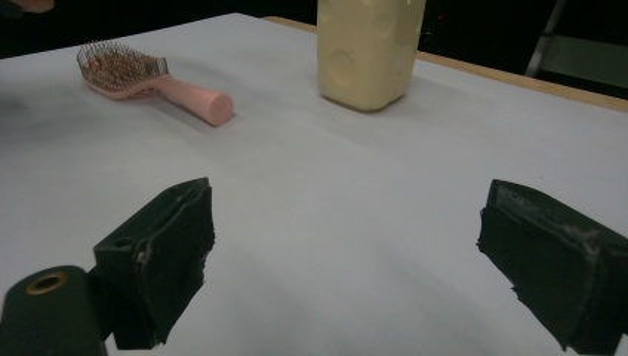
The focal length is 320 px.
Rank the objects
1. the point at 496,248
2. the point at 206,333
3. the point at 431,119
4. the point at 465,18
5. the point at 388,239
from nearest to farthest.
the point at 496,248 → the point at 206,333 → the point at 388,239 → the point at 431,119 → the point at 465,18

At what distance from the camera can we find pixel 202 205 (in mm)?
84

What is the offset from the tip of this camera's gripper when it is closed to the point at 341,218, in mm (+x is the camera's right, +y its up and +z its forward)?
(10, -21, 100)

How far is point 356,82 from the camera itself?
12.02 inches

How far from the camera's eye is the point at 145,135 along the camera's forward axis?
293 millimetres

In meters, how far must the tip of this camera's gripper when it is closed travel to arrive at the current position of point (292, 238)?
0.10

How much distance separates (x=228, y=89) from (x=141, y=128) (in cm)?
10.8

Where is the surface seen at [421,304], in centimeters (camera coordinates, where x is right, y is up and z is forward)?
(5.5, -6.5, 16.5)

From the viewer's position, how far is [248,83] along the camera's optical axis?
384 millimetres

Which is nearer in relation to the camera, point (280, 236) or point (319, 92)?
point (280, 236)

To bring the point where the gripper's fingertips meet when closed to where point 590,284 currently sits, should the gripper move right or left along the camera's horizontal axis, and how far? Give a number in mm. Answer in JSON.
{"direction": "right", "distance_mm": 40}

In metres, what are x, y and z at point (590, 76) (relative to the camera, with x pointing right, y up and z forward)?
(1.174, 0.429, 1.357)

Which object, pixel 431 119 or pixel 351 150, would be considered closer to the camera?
pixel 351 150

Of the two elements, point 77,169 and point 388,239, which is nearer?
point 388,239

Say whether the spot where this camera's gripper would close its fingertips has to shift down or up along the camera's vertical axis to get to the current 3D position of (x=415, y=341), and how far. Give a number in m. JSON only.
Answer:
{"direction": "down", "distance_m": 0.070}

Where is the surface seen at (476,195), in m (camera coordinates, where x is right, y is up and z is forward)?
(0.117, -0.013, 0.230)

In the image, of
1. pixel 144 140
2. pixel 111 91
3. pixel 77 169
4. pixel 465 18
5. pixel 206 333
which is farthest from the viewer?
pixel 465 18

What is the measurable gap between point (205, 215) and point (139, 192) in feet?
0.58

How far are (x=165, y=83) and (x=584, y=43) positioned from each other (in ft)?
5.48

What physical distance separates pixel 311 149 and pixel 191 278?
20.4 centimetres

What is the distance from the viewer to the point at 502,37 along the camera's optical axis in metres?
1.49

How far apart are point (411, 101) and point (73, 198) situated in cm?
31.6

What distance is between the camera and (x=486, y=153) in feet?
0.89

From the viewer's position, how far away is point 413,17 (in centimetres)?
28.7

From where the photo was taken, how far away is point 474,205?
0.727 feet

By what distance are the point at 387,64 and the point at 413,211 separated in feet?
0.48

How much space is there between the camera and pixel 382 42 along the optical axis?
27.7 cm
